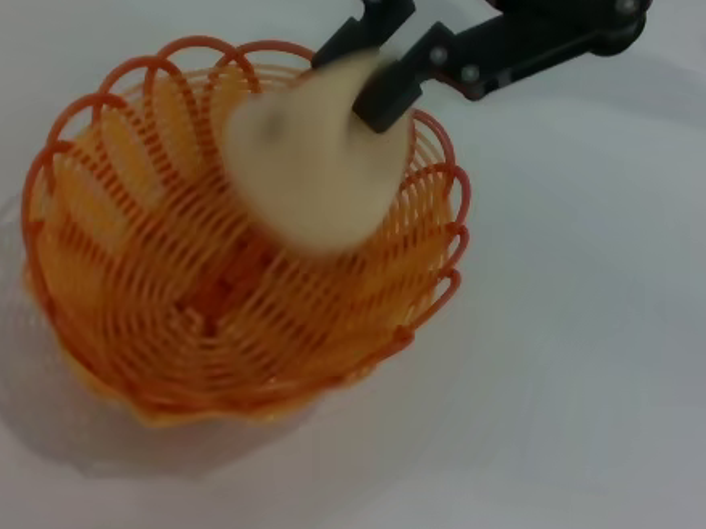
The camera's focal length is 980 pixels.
- the spot at (256, 526) depth estimate: 285 mm
- the spot at (135, 356)/the spot at (238, 82) farther from lens: the spot at (238, 82)
- camera-to-spot at (68, 404) distance: 288 mm
- nearer of the spot at (610, 423) and the spot at (188, 484): the spot at (188, 484)
- camera depth of the spot at (147, 274): 316 mm
